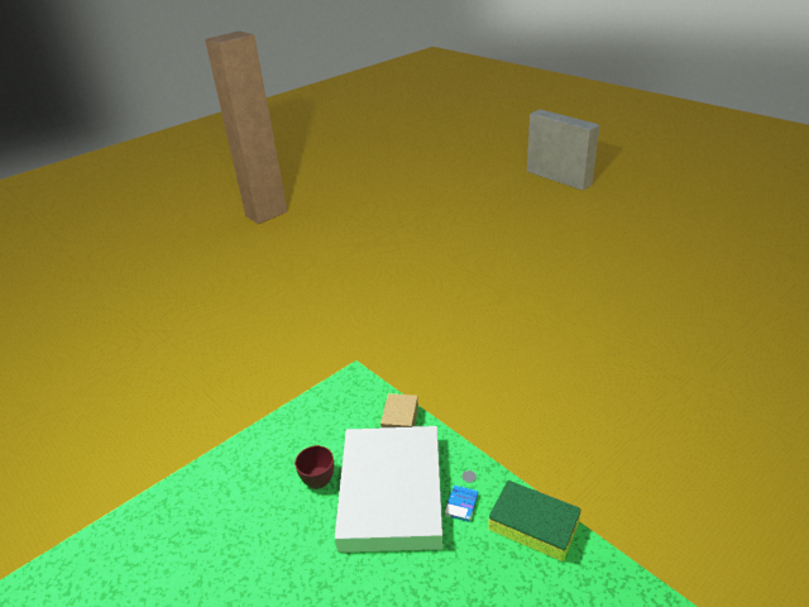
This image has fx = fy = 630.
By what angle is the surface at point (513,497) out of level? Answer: Roughly 0°.
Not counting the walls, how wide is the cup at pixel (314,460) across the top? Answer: Roughly 55 millimetres.
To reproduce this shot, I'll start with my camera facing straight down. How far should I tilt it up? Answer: Roughly 54°.
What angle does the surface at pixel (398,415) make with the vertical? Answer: Roughly 90°.
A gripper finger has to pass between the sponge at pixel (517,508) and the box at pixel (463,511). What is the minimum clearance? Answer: Roughly 28 millimetres.
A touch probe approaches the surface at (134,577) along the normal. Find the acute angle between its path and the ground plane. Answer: Roughly 90°.
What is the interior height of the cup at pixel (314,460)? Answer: Roughly 39 millimetres.
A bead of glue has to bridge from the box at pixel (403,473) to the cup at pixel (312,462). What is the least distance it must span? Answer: Roughly 13 millimetres.
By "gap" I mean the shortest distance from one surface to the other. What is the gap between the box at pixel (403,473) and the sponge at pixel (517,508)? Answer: Roughly 66 millimetres.
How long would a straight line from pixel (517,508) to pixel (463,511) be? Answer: Roughly 80 millimetres.
